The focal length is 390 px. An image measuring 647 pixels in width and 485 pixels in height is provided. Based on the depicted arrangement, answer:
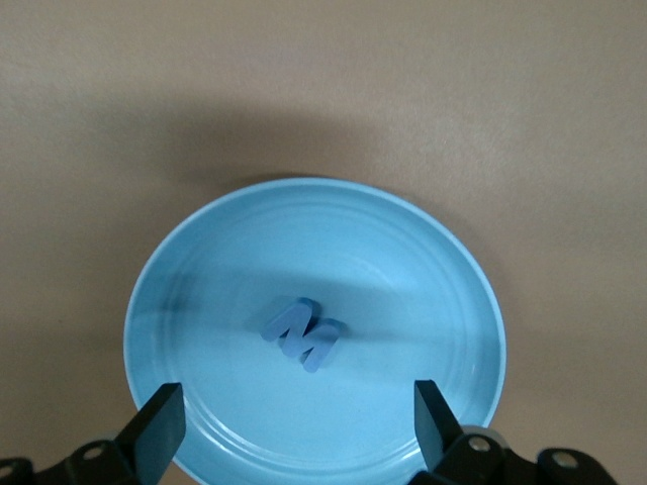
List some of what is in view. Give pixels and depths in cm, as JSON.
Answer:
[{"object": "blue plate", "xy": [201, 263], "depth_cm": 20.6}]

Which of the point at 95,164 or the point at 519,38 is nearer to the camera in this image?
the point at 519,38

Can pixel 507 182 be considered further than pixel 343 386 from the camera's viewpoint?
No

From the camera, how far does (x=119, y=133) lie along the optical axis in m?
0.201

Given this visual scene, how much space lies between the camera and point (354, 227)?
20.2cm

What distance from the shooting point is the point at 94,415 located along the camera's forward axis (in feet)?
0.796

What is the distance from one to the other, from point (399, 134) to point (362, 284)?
0.263 feet

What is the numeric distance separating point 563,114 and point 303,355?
185mm

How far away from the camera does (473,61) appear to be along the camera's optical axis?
0.188 metres

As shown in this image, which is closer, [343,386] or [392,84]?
[392,84]

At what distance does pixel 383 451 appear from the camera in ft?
0.763

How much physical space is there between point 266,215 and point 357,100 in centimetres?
7.3

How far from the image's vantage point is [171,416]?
5.37 inches

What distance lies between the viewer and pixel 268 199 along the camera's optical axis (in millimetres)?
191

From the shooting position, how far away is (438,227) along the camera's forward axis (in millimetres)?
181

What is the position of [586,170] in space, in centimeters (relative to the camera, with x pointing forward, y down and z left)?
(19.9, -3.8, -13.4)

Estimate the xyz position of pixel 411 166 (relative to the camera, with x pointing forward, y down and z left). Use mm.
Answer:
(201, -40, -44)

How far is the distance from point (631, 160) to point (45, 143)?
0.302 metres
